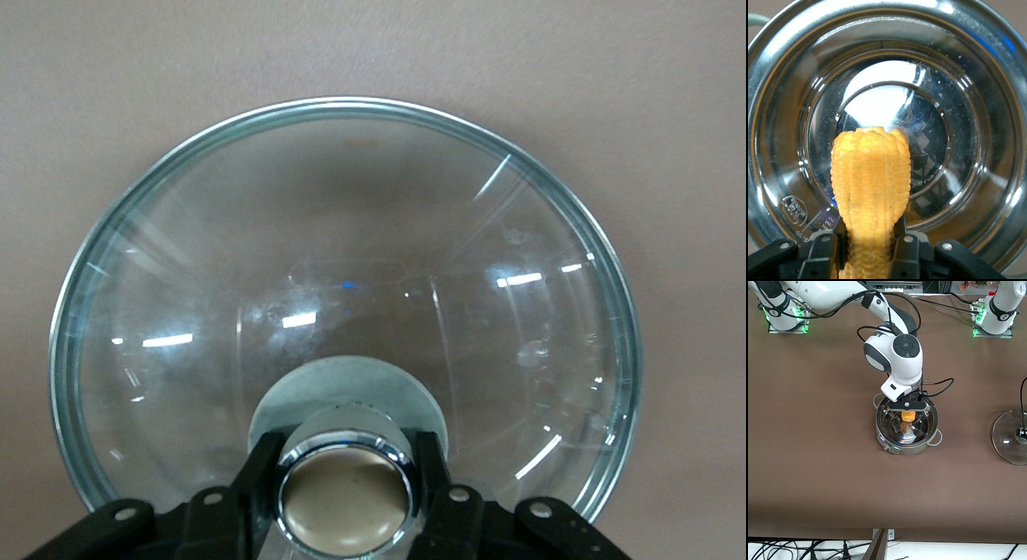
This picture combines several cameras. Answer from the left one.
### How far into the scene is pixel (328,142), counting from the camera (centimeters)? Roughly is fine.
17 centimeters.

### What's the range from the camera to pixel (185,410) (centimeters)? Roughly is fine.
21 centimeters.

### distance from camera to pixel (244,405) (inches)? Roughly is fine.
8 inches.

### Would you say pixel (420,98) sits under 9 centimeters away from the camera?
No.

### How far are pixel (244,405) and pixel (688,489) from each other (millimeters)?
231 millimeters.

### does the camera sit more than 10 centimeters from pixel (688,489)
Yes.

